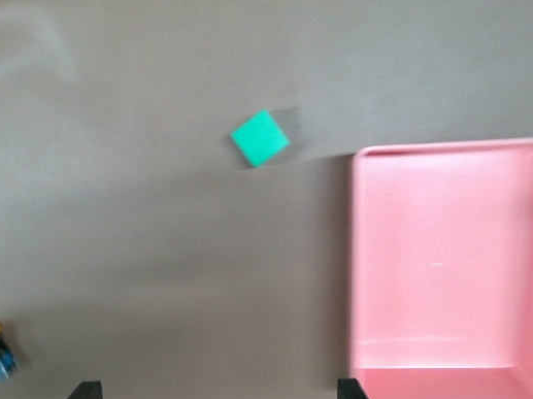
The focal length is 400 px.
After a left-right mirror of this image, would the pink tray seen at x=463, y=289 sit in the right or left half? Answer: left
Dragging the pink tray seen at x=463, y=289 to the right in the image: away from the centre or toward the centre? Answer: away from the centre
